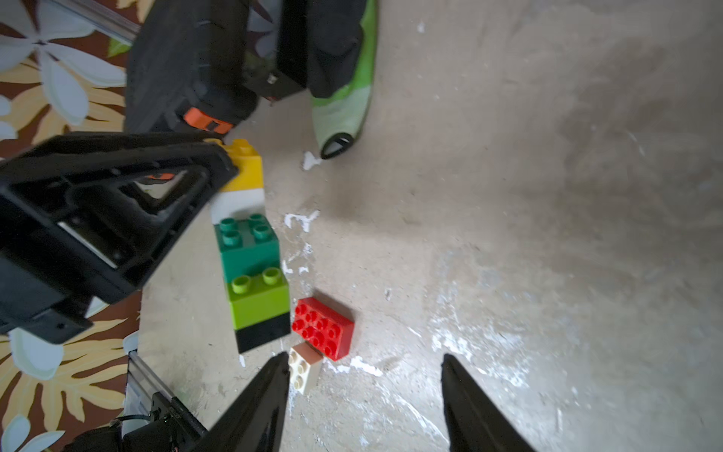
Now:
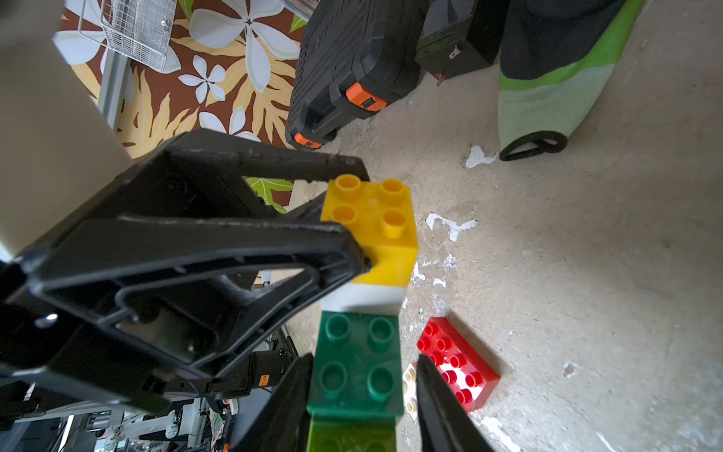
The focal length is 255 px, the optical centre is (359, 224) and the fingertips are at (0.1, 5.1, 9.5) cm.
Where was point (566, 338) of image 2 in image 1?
[383, 273]
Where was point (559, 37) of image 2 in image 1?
[338, 68]
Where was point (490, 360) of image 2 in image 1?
[346, 312]
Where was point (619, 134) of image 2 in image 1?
[381, 130]
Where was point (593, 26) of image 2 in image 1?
[350, 61]
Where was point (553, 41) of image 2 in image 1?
[335, 71]
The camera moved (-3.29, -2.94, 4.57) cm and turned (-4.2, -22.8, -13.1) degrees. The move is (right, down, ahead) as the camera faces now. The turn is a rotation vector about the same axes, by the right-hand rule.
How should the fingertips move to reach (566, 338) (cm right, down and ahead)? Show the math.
Same point in image 1: (383, 273)
Lens distortion: small
Corrected for the turn = (383, 273) rotated by (4.2, 22.8, 13.1) degrees = (482, 275)
Shift in x = 482 - 566 = -84 px
Pixels from centre = 482 - 359 = 123 px
Depth = (focal length × move right - pixels from centre × move ahead) / shift = (255 × (-3.29) - 123 × 4.57) / (-84) = (-838.95 - 562.11) / (-84) = -1401.06 / (-84) = 16.7 cm
Right of the camera ≈ 13.6 cm
Down from the camera ≈ 7.0 cm
From the fingertips = (right, down, depth) - fingertips = (13.6, 7.0, 16.7) - (0.1, 5.1, 9.5) = (13.5, 1.9, 7.2) cm
Is that point where the fingertips would close? no
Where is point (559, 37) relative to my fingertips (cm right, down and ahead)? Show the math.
Same point in image 1: (338, 68)
Lens distortion: small, but non-square pixels can throw off triangulation
Estimated depth ≈ 18.6 cm
Right of the camera ≈ 14.7 cm
Down from the camera ≈ -12.7 cm
From the fingertips = (right, down, depth) - fingertips = (14.7, -12.7, 18.6) - (0.1, 5.1, 9.5) = (14.6, -17.8, 9.1) cm
Is that point where the fingertips would close? no
